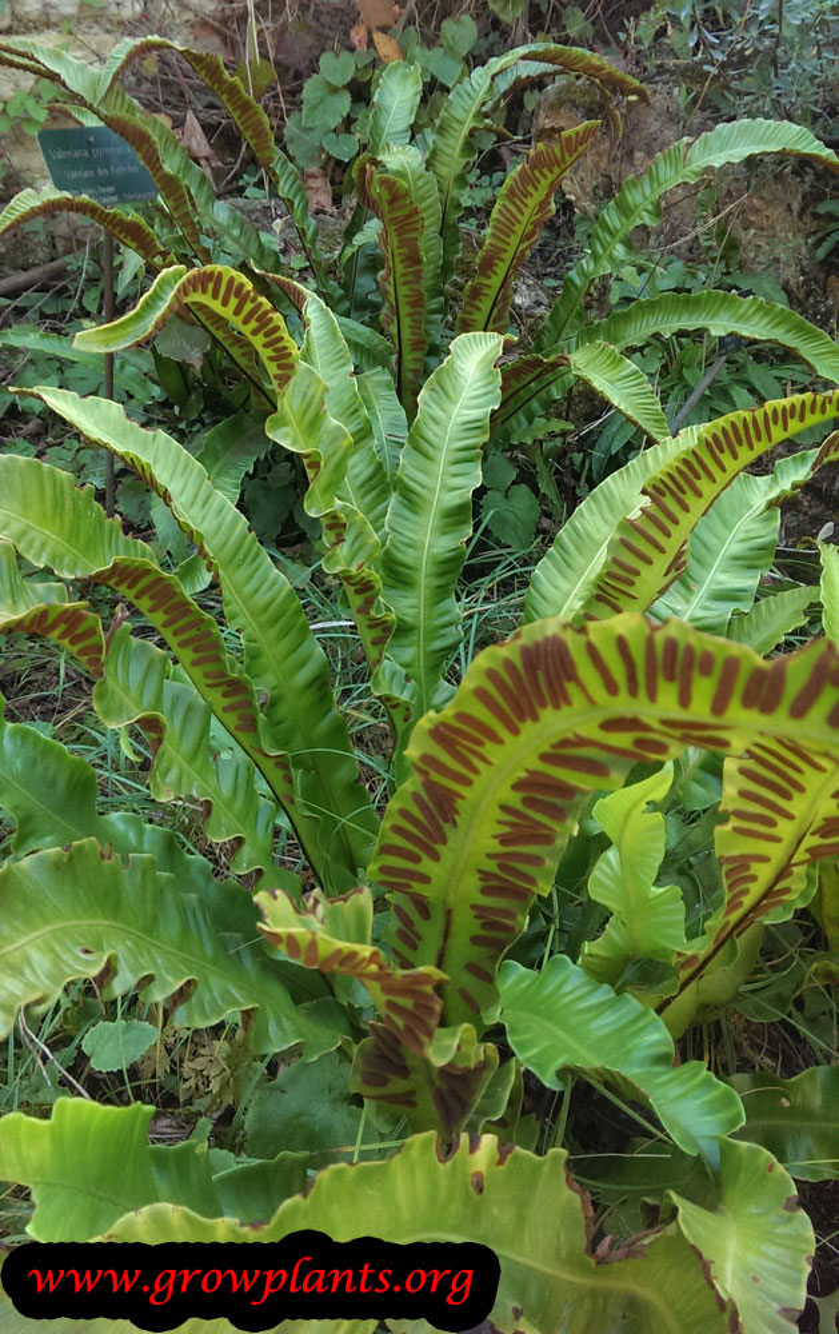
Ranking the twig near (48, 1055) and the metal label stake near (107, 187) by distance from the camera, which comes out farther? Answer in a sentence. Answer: Between the twig near (48, 1055) and the metal label stake near (107, 187), the object deeper in the scene is the metal label stake.
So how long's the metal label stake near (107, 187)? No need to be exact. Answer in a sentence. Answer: The span of the metal label stake near (107, 187) along its longest direction is 32 centimetres.
